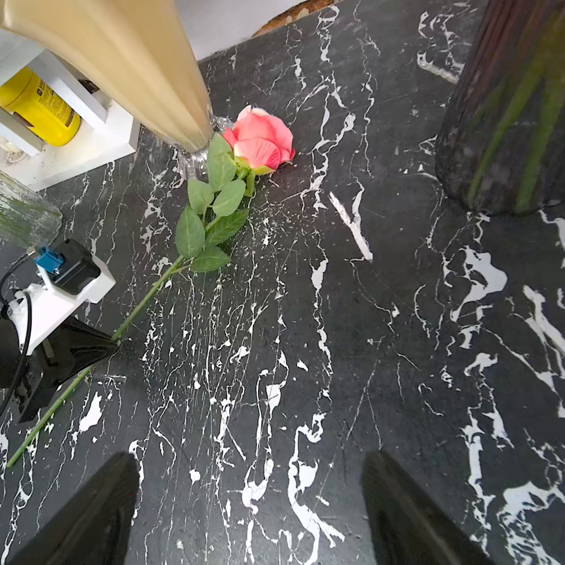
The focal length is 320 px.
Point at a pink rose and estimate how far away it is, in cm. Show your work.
Pixel: (262, 136)
Opposite edges: (237, 160), (282, 121)
Size in pixels = sqrt((282 - 237)^2 + (160 - 121)^2) = 60 px
True size ≈ 6.0 cm
Depth = focal length * true size / size in pixels = 320 * 6.0 / 60 = 32.0 cm
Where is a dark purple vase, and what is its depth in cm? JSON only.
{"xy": [536, 113], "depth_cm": 17.5}
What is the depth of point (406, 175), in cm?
29.1
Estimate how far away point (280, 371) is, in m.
0.282
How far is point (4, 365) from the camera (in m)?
0.280
